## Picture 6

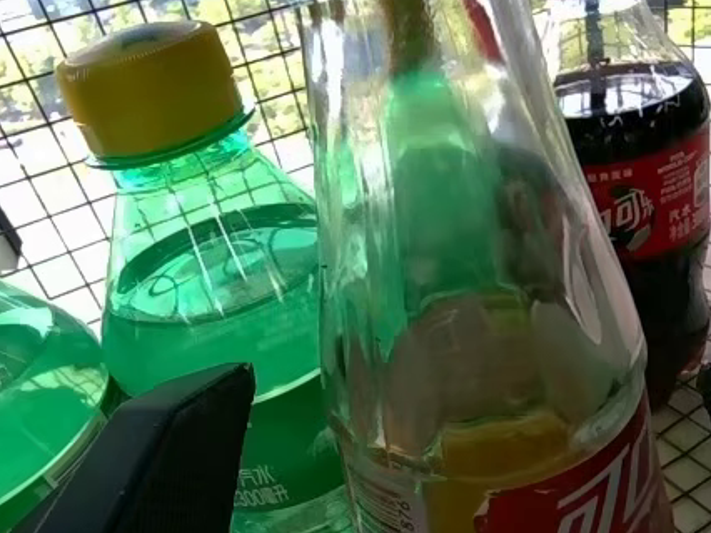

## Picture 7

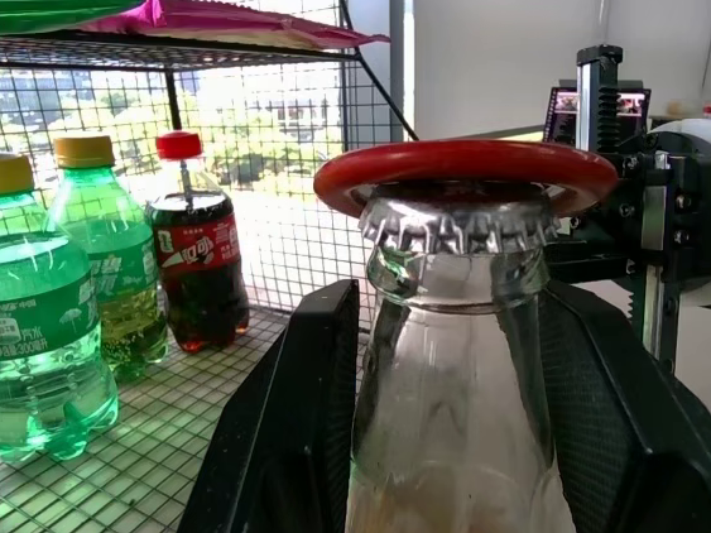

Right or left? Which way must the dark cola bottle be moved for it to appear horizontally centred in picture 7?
right

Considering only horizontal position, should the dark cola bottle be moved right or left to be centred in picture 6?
left

